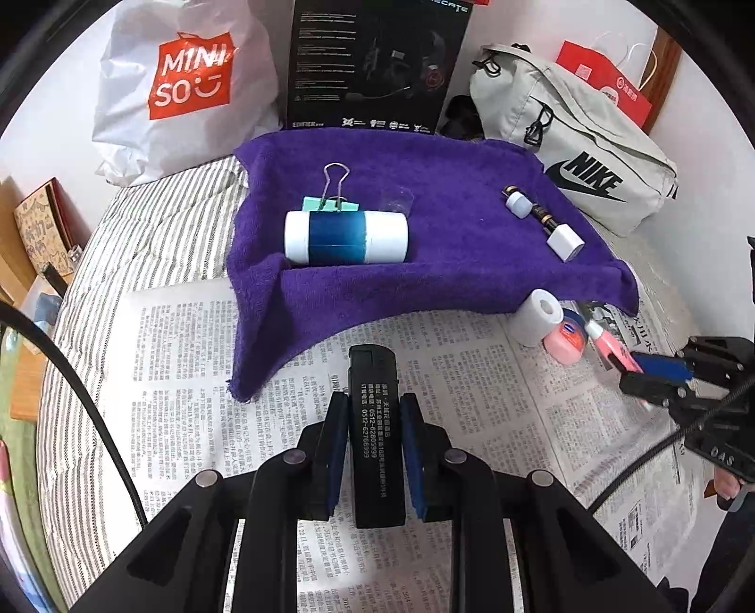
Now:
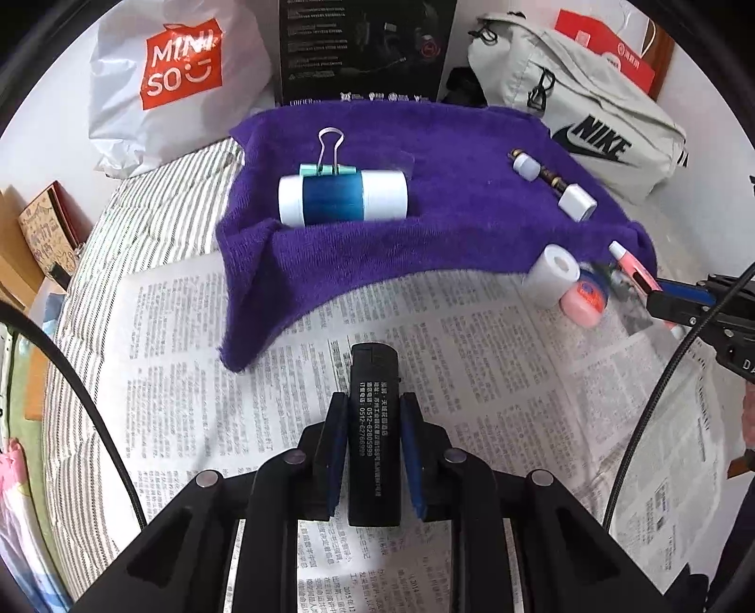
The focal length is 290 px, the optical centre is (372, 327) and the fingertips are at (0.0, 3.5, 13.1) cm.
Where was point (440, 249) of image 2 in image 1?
[435, 292]
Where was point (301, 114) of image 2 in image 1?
[305, 140]
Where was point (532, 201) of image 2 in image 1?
[523, 241]
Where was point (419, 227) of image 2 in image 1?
[418, 272]
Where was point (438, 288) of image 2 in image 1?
[430, 327]
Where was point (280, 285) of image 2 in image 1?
[286, 321]
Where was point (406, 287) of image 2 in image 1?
[401, 326]
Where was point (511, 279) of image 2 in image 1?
[499, 319]
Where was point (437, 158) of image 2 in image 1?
[435, 194]
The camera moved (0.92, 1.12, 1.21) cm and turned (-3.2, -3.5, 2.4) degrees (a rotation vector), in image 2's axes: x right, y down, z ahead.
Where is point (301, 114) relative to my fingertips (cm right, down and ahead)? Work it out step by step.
Match in image 1: (305, 140)
Lens distortion: too large to triangulate
Depth by eye ≈ 22.2 cm
Right of the camera ≈ -7.0 cm
Down from the camera ≈ -20.9 cm
From the fingertips = (right, down, depth) - fingertips = (-7.0, -20.9, 22.2) - (0.0, 3.5, 13.1) = (-7.0, -24.4, 9.1) cm
Would the fingertips close on that exact spot? no
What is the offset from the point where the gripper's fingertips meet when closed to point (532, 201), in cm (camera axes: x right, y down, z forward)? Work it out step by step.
Match in image 1: (523, 241)
Lens distortion: too large to triangulate
Depth by eye ≈ 21.8 cm
Right of the camera ≈ 14.7 cm
Down from the camera ≈ -11.6 cm
From the fingertips = (right, down, depth) - fingertips = (14.7, -11.6, 21.8) - (0.0, 3.5, 13.1) = (14.7, -15.1, 8.7) cm
Would the fingertips close on that exact spot? no
